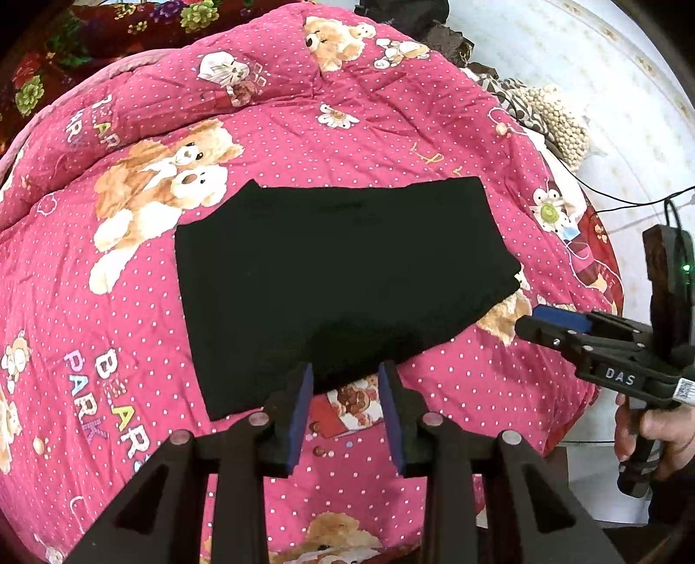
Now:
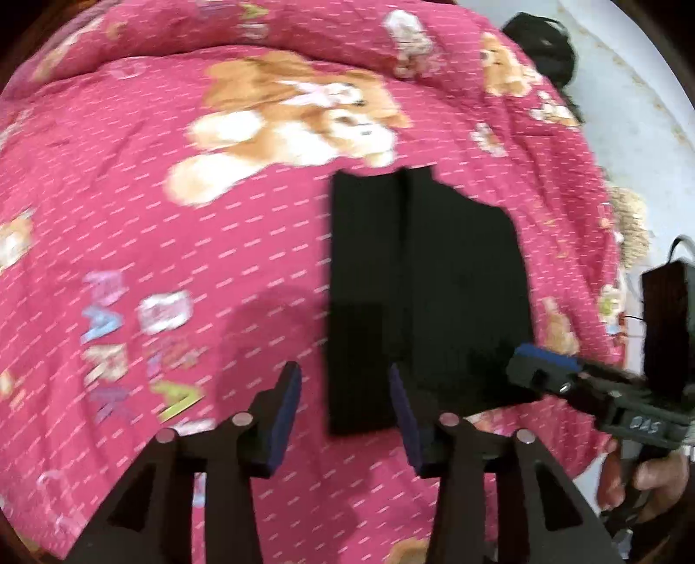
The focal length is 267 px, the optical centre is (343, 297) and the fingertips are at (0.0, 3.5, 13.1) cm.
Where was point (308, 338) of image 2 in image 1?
[181, 355]
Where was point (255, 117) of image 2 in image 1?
[128, 212]
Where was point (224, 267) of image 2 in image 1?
[127, 326]
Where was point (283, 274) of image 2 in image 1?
[158, 317]
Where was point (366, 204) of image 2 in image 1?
[200, 244]
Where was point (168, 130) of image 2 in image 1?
[83, 246]
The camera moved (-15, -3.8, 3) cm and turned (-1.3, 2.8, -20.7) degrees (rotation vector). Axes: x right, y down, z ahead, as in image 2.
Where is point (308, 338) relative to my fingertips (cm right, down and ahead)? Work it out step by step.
Same point in image 1: (181, 355)
Lens distortion: too large to triangulate
Depth ≈ 18.0 cm
Right of the camera = (x - centre x) * depth / focal length = (308 - 343) * 18.0 / 267 = -2.4 cm
Down from the camera = (y - centre y) * depth / focal length = (338 - 297) * 18.0 / 267 = 2.8 cm
From the fingertips = (right, down, depth) - fingertips = (-2.4, 2.8, 18.0) - (0.0, 3.5, 13.1) = (-2.4, -0.7, 4.9) cm
Between the fingers? no
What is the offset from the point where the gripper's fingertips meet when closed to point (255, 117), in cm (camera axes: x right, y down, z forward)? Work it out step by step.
Same point in image 1: (128, 212)
Lens distortion: too large to triangulate
Depth ≈ 20.2 cm
Right of the camera ≈ -8.4 cm
Down from the camera ≈ -17.2 cm
From the fingertips = (right, down, depth) - fingertips = (-8.4, -17.2, 20.2) - (0.0, 3.5, 13.1) = (-8.4, -20.7, 7.1) cm
Between the fingers? no
